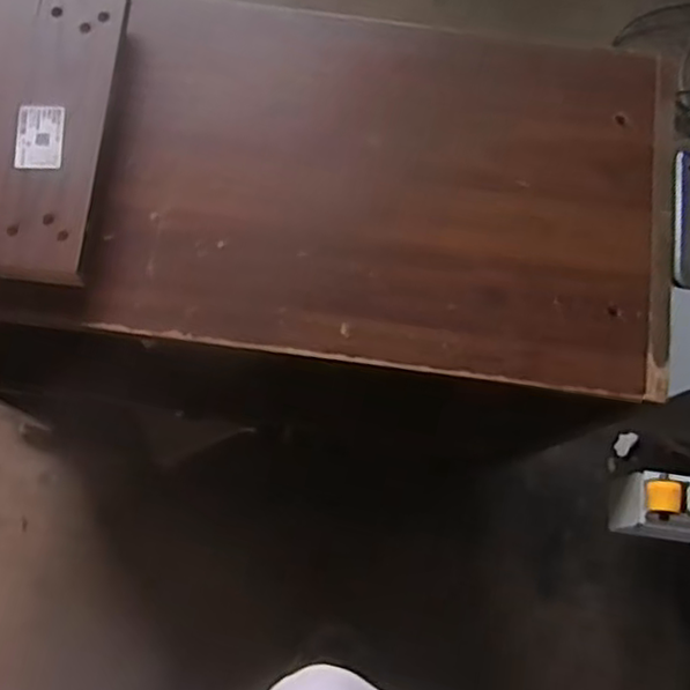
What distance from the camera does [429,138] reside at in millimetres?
690

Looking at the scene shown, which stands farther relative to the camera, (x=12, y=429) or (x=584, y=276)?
(x=12, y=429)

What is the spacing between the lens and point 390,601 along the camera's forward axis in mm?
1284

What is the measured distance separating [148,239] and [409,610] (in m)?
0.882

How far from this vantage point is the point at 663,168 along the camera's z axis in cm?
70.3

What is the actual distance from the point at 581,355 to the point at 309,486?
76.5 centimetres

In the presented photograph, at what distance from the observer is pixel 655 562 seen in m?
1.409

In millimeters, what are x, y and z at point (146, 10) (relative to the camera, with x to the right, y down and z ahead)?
(-186, -308, 689)

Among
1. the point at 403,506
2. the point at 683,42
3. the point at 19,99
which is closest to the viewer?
the point at 19,99

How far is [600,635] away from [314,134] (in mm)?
1192

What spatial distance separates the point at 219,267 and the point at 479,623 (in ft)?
2.879

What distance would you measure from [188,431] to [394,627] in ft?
1.653

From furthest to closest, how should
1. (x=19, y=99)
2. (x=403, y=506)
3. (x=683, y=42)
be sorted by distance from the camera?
(x=683, y=42)
(x=403, y=506)
(x=19, y=99)

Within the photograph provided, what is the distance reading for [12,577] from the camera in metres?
1.392

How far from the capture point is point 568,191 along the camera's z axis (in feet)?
2.280

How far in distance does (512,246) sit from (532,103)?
139 mm

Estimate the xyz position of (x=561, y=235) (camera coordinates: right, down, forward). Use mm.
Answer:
(192, -97, 686)

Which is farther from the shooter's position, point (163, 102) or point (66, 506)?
point (66, 506)

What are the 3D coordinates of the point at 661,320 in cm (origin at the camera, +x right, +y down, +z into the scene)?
(27.4, -1.9, 66.8)

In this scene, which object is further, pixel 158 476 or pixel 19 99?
pixel 158 476

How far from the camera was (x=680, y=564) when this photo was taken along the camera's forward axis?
1379 millimetres

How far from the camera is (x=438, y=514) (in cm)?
129.8

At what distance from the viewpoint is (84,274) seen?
25.33 inches
